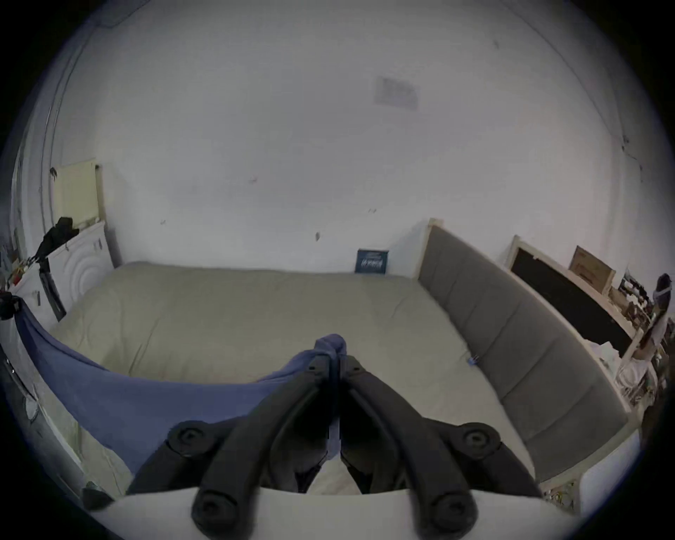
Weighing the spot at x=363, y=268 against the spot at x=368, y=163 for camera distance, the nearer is the spot at x=368, y=163.
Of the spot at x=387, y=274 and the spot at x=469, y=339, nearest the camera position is the spot at x=469, y=339.
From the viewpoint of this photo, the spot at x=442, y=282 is 0.772 m away.
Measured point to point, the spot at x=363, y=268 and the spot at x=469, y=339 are 0.702 m apart.
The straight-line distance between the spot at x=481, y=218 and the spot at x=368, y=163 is 0.852 m.
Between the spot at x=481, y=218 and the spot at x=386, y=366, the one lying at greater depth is the spot at x=481, y=218.
